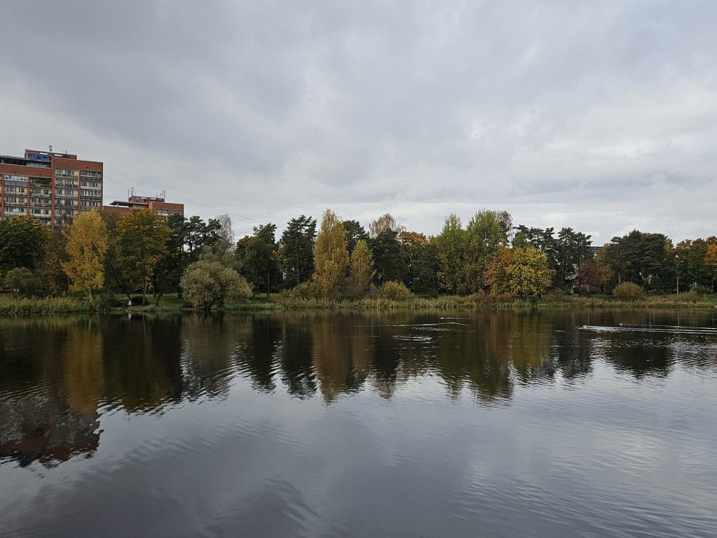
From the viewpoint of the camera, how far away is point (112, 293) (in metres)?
58.1

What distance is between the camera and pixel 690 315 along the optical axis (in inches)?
2139

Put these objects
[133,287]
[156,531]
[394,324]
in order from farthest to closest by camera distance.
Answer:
1. [133,287]
2. [394,324]
3. [156,531]

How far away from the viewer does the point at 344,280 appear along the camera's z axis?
69.1 meters

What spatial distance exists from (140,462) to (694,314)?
2477 inches

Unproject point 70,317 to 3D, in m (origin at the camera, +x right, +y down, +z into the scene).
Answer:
(-26.46, 4.52, 46.69)

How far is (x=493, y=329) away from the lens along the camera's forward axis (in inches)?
1470

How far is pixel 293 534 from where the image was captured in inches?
281

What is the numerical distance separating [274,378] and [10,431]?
820 cm

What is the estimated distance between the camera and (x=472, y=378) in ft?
58.4

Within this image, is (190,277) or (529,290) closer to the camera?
(190,277)

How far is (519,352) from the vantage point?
24.6m

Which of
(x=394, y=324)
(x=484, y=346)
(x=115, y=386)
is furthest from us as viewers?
(x=394, y=324)

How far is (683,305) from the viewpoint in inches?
2822

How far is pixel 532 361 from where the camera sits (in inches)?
858

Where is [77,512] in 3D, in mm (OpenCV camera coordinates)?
(-4212, 3648, 7616)

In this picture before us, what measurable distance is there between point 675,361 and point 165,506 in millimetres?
21693

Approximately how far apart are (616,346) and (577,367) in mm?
8460

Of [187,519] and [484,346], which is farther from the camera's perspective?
[484,346]

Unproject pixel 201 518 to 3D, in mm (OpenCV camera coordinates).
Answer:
(-2325, 3679, 7524)

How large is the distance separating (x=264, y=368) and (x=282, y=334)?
13778mm

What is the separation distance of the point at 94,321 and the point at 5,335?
12.7m

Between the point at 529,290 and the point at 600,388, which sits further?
the point at 529,290
